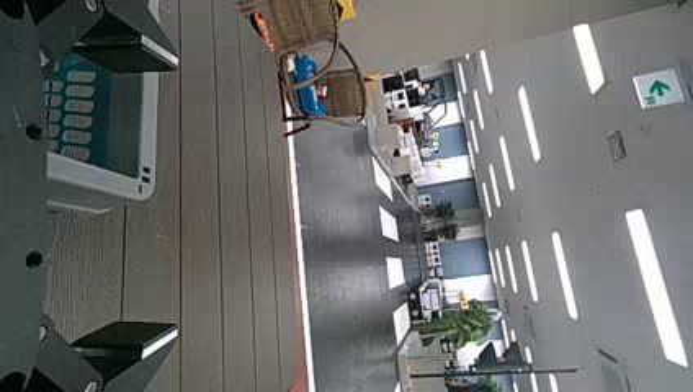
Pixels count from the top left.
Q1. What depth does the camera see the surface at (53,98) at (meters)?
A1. 0.294 meters

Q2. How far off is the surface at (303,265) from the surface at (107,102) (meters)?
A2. 2.470 meters

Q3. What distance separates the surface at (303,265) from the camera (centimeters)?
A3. 268.3 centimeters

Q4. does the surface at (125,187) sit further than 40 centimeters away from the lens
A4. no

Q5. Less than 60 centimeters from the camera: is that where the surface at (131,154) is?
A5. yes

